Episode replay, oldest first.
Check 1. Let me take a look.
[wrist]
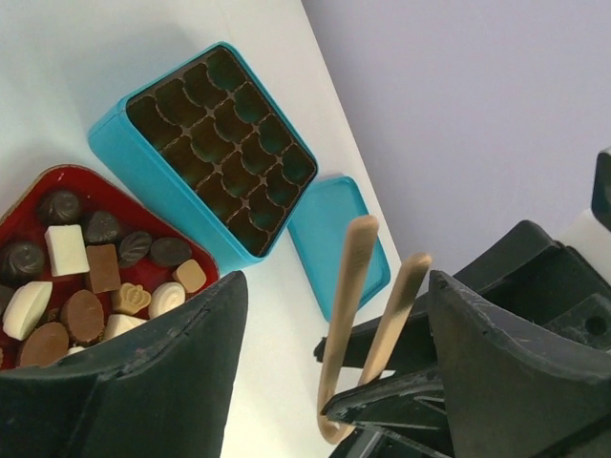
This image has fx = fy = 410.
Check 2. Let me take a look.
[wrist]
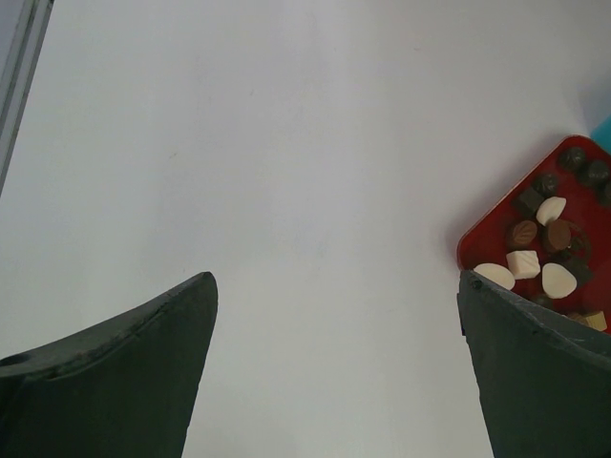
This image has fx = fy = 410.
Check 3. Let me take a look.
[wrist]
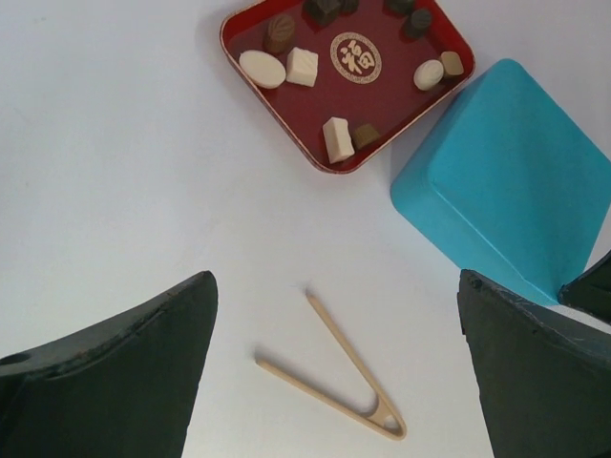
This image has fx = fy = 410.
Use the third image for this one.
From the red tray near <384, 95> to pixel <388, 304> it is 20.6 cm.
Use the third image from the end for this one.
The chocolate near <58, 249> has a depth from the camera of 30.4 cm.
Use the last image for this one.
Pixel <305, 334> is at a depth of 33.3 cm.
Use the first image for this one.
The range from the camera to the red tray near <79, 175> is 33.0 cm.
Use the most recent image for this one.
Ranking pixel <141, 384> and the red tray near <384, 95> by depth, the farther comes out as the red tray near <384, 95>.
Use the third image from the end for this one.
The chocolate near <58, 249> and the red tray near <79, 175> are 6.2 cm apart.
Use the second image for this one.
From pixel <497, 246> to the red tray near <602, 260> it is 11.8 cm.
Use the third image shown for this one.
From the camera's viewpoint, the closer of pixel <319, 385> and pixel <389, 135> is pixel <319, 385>.
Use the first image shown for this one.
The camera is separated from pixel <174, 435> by 8.6 cm.
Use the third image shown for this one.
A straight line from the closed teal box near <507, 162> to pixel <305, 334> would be 23.4 cm long.
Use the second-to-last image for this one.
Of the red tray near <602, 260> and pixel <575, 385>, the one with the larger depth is the red tray near <602, 260>.
